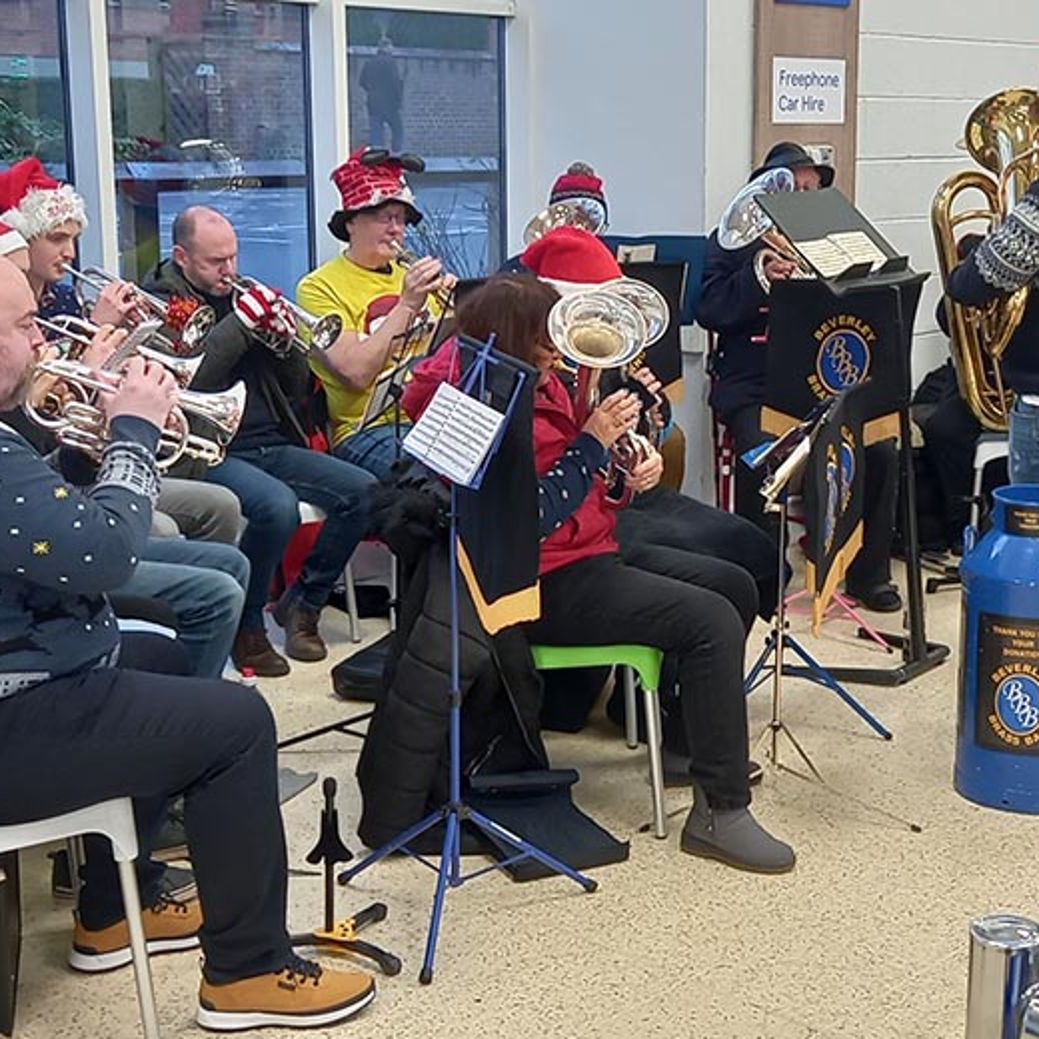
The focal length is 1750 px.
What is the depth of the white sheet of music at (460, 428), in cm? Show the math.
Opposite edges: (403, 439), (479, 482)
Real size ≈ 13.8 cm
Size in the image = √((479 - 403)² + (482 - 439)²) = 87 px
Depth = focal length · real size / size in the image = 1750 · 13.8 / 87 = 277.6 cm
